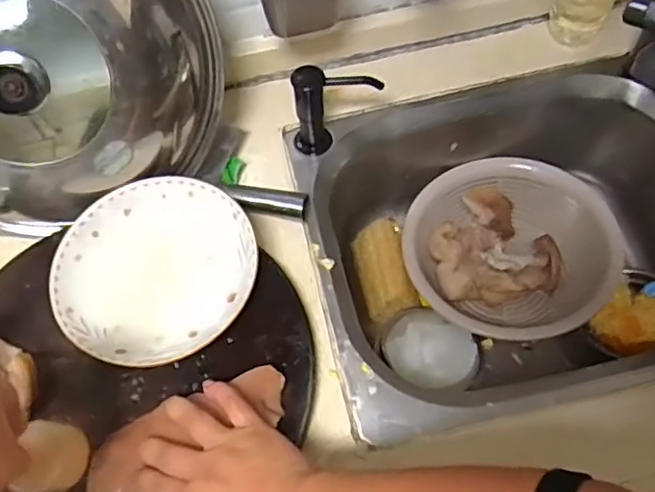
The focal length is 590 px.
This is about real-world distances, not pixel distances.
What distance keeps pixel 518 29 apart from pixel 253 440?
65.7 centimetres

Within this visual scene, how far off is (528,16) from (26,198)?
2.267 feet

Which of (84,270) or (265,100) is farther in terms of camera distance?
(265,100)

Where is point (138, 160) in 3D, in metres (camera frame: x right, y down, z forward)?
(-0.210, -0.095, 0.649)

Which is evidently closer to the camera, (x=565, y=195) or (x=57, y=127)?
(x=57, y=127)

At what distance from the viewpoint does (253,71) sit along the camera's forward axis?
0.76 m

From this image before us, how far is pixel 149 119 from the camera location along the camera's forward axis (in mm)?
647

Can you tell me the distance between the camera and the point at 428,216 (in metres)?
0.84

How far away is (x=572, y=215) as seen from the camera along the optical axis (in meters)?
0.83

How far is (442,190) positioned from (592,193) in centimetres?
20.0

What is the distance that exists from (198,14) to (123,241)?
0.25m

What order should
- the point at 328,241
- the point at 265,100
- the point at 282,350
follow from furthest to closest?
the point at 265,100, the point at 328,241, the point at 282,350

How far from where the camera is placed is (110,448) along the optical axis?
20.05 inches

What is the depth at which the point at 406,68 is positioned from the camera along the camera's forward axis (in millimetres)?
742

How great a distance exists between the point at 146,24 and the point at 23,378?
0.37m

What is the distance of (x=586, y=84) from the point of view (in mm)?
735

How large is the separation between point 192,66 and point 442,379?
0.46m

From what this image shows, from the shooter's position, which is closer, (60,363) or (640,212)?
(60,363)

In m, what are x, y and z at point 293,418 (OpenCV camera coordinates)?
(-0.030, 0.154, 0.525)

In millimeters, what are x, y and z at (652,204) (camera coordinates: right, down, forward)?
(443, -57, 800)

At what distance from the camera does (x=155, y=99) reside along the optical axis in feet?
2.09

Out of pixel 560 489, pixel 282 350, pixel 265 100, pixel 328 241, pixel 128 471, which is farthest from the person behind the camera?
pixel 265 100

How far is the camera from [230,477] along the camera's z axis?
43.9 centimetres
